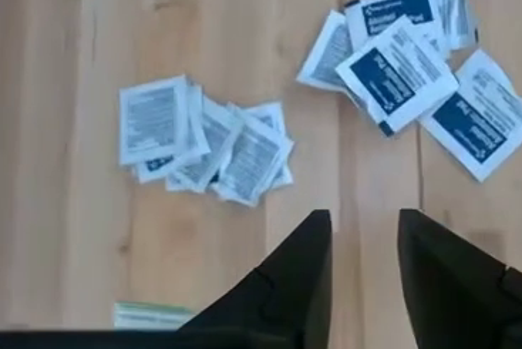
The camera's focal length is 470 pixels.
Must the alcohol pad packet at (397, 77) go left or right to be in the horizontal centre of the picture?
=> left
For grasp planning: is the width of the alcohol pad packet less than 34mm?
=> No.
